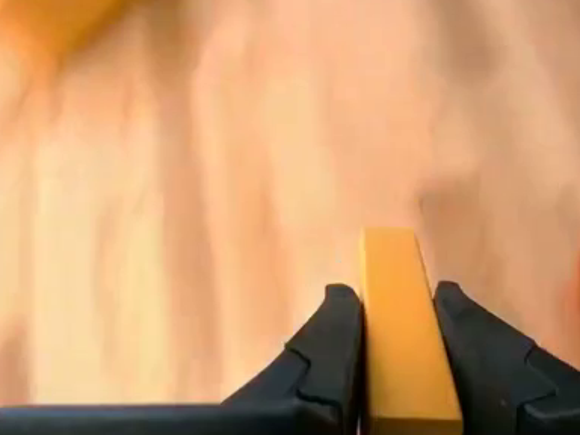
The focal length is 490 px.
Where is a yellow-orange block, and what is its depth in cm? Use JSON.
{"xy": [396, 325], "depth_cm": 8.9}
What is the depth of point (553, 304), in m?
0.292
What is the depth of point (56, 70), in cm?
39.2
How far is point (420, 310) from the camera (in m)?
0.094
